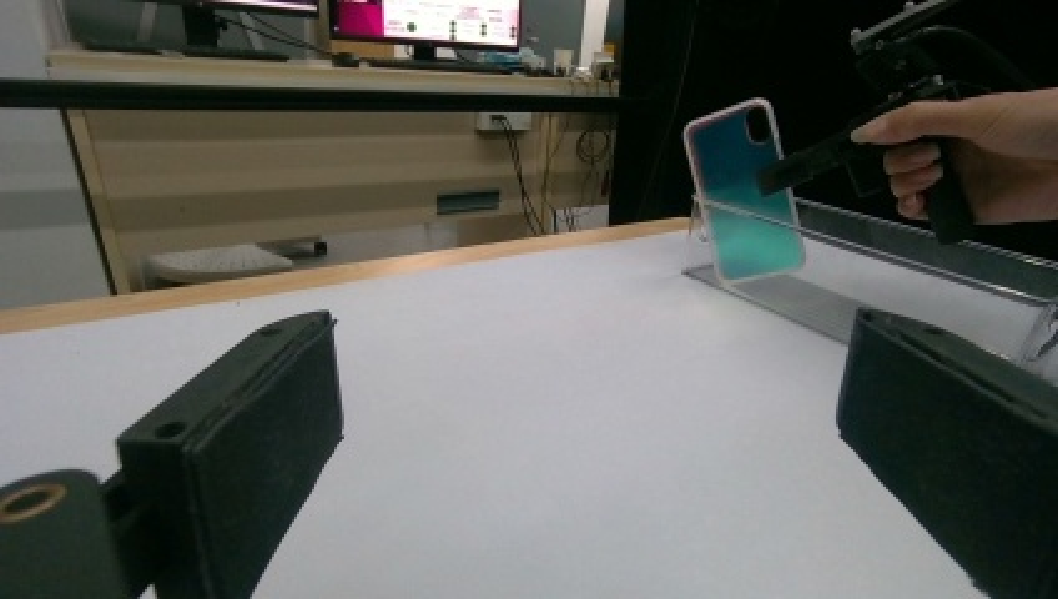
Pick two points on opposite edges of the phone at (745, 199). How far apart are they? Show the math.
Real size ≈ 14.4 cm
Edge pixels: (725, 111), (763, 276)
Size in the image = sqrt((763 - 725)^2 + (276 - 111)^2) = 169 px
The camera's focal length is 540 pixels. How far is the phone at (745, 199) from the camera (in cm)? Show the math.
Depth = focal length * real size / size in the image = 540 * 14.4 / 169 = 46.0 cm
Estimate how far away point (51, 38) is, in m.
1.068
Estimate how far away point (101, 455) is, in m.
0.237
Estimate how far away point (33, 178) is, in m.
1.052
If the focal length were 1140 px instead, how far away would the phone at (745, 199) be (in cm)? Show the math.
Depth = focal length * real size / size in the image = 1140 * 14.4 / 169 = 97.1 cm
